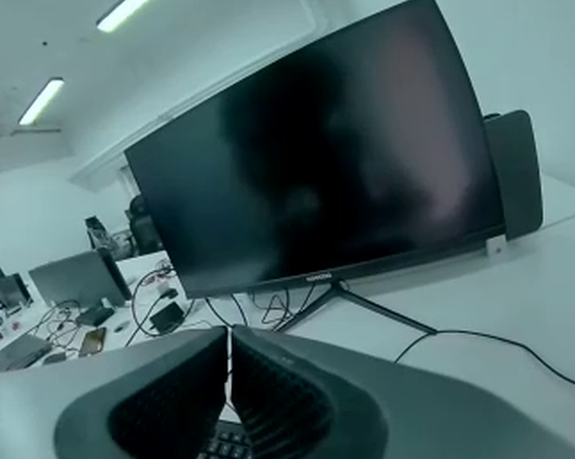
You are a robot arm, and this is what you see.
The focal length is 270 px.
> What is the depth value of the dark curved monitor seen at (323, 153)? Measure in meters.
0.398
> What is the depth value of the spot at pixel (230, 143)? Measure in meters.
0.425
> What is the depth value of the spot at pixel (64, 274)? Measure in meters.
0.930
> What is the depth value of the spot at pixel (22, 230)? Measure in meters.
2.798
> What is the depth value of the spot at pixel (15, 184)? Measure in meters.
2.761
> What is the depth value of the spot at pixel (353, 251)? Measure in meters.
0.444
